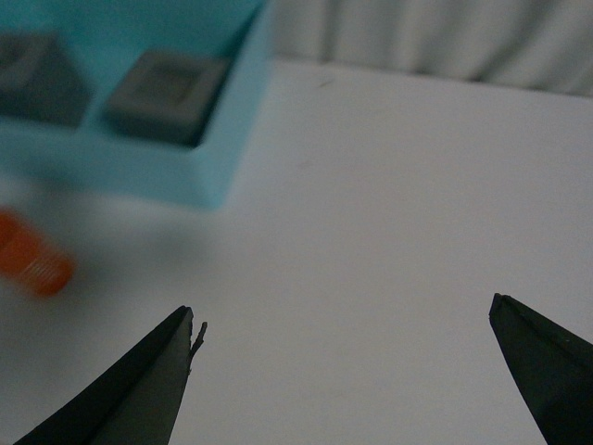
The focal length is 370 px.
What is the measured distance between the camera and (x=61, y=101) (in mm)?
395

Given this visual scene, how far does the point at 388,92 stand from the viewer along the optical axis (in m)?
0.476

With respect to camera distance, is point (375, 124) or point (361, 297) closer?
point (361, 297)

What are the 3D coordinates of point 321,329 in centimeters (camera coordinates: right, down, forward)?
(2.2, 9.1, 32.8)

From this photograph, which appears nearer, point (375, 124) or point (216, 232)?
point (216, 232)

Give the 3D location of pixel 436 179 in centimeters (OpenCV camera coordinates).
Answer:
(15.5, -5.3, 40.9)

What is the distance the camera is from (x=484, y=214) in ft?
1.269

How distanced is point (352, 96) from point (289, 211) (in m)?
0.189

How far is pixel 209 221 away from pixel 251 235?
0.155 feet

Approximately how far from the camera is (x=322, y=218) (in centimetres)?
38.4

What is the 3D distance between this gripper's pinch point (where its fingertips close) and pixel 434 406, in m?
0.254

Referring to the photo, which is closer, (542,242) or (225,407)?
(225,407)

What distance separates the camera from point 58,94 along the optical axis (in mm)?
392

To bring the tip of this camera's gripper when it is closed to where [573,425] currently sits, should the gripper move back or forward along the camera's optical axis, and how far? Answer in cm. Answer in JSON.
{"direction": "back", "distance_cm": 2.6}

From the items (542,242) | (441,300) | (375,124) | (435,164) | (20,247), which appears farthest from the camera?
(375,124)

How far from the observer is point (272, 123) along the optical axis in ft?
1.472

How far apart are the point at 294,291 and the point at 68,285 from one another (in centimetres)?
21.4

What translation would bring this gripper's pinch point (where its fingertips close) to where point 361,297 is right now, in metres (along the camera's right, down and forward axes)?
(0.052, 0.043, 0.242)

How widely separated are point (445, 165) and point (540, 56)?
175 mm

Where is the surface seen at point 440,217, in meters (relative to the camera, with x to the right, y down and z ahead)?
(0.150, -0.010, 0.385)

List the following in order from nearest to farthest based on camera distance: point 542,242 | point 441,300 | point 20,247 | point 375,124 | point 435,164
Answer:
point 20,247, point 441,300, point 542,242, point 435,164, point 375,124

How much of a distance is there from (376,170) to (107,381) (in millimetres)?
378

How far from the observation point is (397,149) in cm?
43.0

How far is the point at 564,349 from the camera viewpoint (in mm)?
75

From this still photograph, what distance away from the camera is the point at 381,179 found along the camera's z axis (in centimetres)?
40.9

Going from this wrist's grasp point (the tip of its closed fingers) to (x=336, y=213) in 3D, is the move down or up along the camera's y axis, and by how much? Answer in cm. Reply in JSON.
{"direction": "up", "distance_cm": 3.6}

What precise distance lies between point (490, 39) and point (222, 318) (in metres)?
0.432
